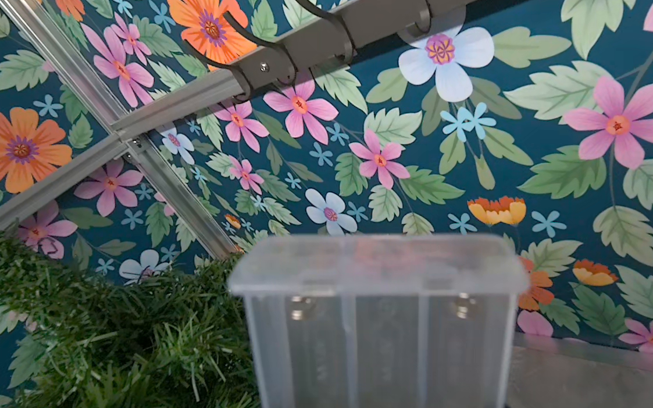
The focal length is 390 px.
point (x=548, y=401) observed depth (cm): 39.1
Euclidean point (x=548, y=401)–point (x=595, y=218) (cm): 19.5
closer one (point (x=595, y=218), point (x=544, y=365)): point (x=595, y=218)
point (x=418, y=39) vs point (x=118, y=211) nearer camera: point (x=418, y=39)
